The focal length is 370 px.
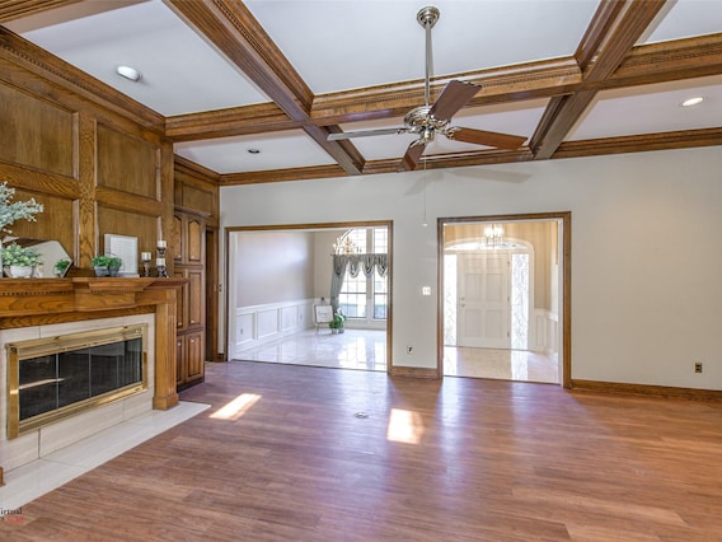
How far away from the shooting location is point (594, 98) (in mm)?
3250

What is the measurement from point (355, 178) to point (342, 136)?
2.57 m

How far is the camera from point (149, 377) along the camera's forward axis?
3771 millimetres

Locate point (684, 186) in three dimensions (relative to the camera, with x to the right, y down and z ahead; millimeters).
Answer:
(3834, -1006, 4427)

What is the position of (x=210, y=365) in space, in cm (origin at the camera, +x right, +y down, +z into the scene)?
(-240, 150, 580)

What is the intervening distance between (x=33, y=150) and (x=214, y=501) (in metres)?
2.88

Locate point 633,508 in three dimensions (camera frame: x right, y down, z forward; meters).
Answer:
(1.67, 1.45, 2.28)

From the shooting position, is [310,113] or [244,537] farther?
[310,113]

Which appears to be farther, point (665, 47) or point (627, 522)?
point (665, 47)

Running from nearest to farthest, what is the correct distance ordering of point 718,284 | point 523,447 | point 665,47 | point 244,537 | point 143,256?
point 244,537 < point 665,47 < point 523,447 < point 143,256 < point 718,284

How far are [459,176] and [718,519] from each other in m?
4.09

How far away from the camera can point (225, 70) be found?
9.39ft

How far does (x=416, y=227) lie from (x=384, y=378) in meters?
2.18

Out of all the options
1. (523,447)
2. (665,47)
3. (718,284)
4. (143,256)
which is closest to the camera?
(665,47)

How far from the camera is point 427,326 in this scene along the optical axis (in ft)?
17.1

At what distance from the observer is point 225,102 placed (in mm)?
3427

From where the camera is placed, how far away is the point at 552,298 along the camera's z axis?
6584 mm

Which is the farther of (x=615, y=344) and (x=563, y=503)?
(x=615, y=344)

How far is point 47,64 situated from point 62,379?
2452 millimetres

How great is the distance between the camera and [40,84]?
277cm

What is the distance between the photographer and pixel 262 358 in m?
6.31

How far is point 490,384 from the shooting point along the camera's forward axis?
191 inches

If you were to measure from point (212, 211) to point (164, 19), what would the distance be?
3919 mm
